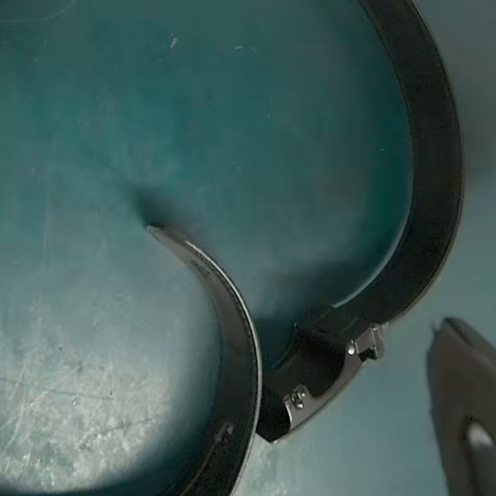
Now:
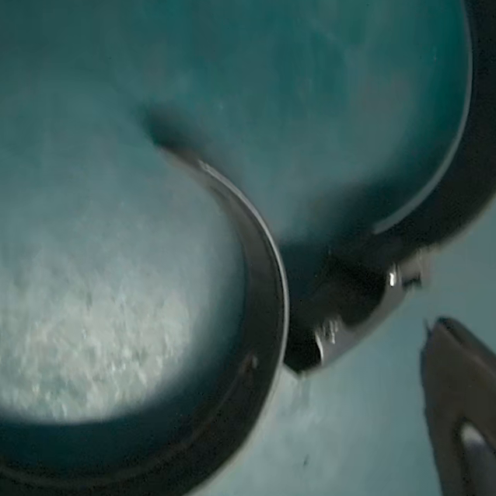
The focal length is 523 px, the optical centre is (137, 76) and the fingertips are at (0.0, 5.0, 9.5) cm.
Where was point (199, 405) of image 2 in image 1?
[178, 474]
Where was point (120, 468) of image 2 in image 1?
out of view
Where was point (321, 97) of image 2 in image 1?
[287, 185]
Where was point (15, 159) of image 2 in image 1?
[20, 234]
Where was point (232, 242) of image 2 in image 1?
[209, 316]
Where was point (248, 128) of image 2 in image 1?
[225, 211]
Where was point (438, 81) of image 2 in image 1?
[386, 173]
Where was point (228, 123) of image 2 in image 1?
[207, 205]
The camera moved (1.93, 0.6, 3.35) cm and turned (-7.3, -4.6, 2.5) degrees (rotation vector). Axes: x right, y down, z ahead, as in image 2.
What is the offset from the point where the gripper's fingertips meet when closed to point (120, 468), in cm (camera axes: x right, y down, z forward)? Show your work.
Same point in image 1: out of view, so can't triangulate
Estimated depth: about 22.4 cm
Right of the camera: about -0.7 cm
Down from the camera: about 15.7 cm
Offset = (right, down, depth) - fingertips = (-0.7, 15.7, 22.4) - (0.0, 5.0, 9.5) = (-0.7, 10.7, 12.9) cm
If I closed now, would that point be between the fingertips? no
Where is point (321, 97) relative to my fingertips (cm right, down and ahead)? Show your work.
Same point in image 1: (287, 185)
Lens distortion: small, but non-square pixels can throw off triangulation
Estimated depth: about 26.3 cm
Right of the camera = (x - centre x) * depth / focal length = (321 - 137) * 26.3 / 523 = 9.3 cm
Down from the camera = (y - centre y) * depth / focal length = (97 - 76) * 26.3 / 523 = 1.1 cm
Offset = (right, down, depth) - fingertips = (9.3, 1.1, 26.3) - (0.0, 5.0, 9.5) = (9.3, -3.9, 16.8) cm
If I closed now, would that point be between the fingertips? no
